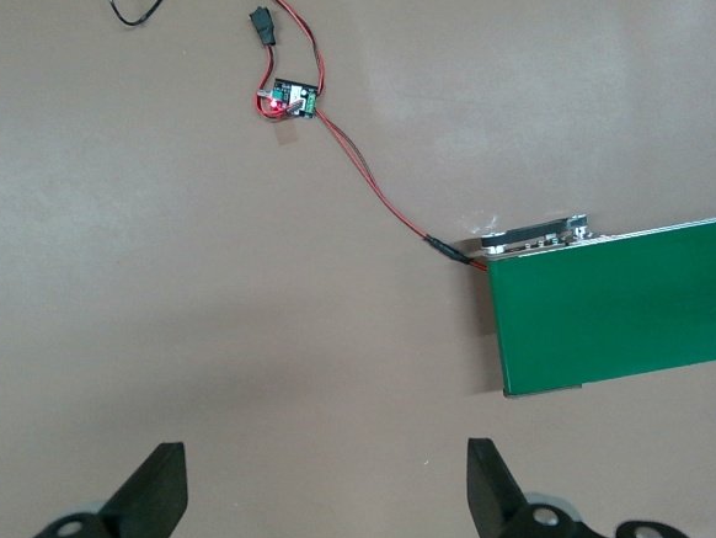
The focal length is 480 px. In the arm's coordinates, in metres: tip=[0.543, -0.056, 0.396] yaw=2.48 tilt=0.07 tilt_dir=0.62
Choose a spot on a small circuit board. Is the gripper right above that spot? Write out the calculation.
Small circuit board: at (288, 92)
Spot straight below the gripper: (357, 270)
Offset right in the picture ≈ -0.072 m
Offset up in the picture ≈ 0.201 m
Picture right, in the arm's axes = (cos(yaw), sin(yaw)) = (cos(2.48), sin(2.48)) = (-0.789, 0.614)
Picture up, in the arm's axes = (-sin(yaw), cos(yaw)) = (-0.614, -0.789)
Move = offset right × picture right + offset up × picture up = -0.072 × (-0.789, 0.614) + 0.201 × (-0.614, -0.789) = (-0.067, -0.203) m
Target = tip + move = (0.543, -0.056) + (-0.067, -0.203) = (0.476, -0.259) m
Distance to move = √((-0.067)² + (-0.203)²) = 0.214 m
Lined up (within 0.02 m)? 0.214 ≥ 0.02, so no
